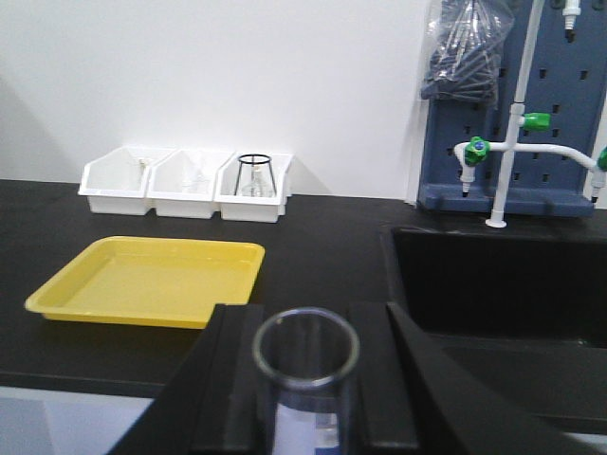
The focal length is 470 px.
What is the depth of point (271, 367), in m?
0.10
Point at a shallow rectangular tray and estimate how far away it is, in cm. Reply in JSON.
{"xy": [125, 280], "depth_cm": 84.1}
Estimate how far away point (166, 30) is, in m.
1.16
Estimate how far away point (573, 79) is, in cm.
108.8
